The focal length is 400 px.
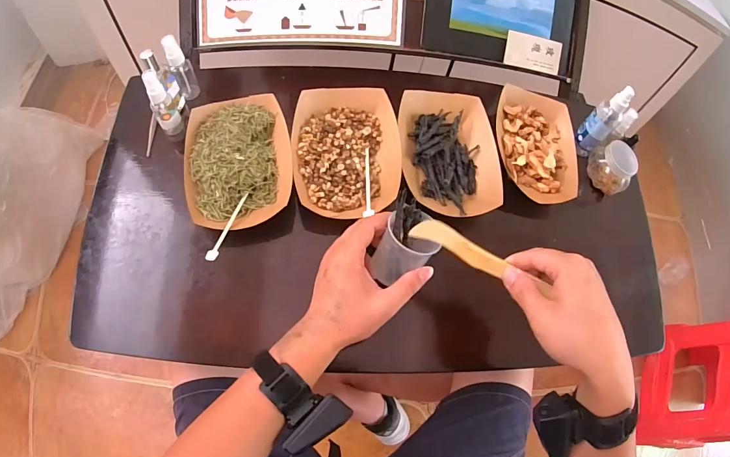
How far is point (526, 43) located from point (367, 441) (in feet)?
2.971

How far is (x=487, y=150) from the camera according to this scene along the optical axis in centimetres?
47.5

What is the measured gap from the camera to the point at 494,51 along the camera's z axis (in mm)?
537

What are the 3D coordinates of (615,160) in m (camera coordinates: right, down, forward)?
(0.336, -0.096, 0.452)

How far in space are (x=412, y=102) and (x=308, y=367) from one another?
1.072ft

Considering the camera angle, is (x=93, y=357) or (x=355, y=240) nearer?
(x=355, y=240)

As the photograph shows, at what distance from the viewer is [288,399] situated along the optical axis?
32.0 centimetres

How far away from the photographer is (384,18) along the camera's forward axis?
1.701 feet

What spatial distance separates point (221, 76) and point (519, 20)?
0.770 meters

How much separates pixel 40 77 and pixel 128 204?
134.2cm

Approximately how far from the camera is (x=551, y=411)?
267 millimetres

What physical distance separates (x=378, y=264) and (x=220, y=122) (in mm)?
248

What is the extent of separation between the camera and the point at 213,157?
0.417 metres

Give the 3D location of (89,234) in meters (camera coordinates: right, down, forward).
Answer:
(-0.336, 0.002, 0.404)

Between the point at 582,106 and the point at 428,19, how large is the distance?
0.296m

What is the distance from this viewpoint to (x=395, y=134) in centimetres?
45.9

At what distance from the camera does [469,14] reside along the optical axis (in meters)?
0.507

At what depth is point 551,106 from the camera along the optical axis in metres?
0.510

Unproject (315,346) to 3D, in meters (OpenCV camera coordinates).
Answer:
(-0.044, 0.106, 0.348)
